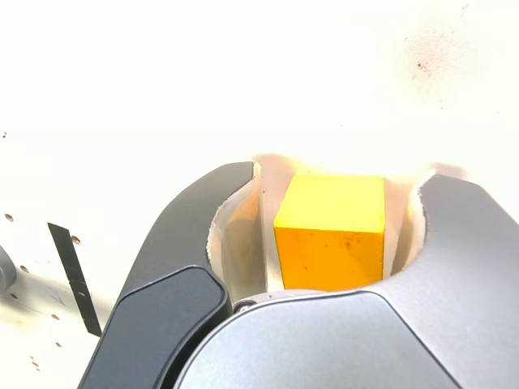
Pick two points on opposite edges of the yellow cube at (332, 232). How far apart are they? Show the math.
Physical size ≈ 3.8 cm
Edge pixels: (275, 232), (383, 232)
Size in pixels = 383 - 275 = 108 px
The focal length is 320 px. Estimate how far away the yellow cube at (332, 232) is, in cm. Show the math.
Depth = focal length · physical size / size in pixels = 320 · 3.8 / 108 = 11.3 cm
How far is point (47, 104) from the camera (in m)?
0.175
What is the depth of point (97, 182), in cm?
19.7
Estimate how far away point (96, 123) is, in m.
0.172
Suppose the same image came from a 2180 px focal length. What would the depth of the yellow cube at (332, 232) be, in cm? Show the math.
Depth = focal length · physical size / size in pixels = 2180 · 3.8 / 108 = 76.7 cm
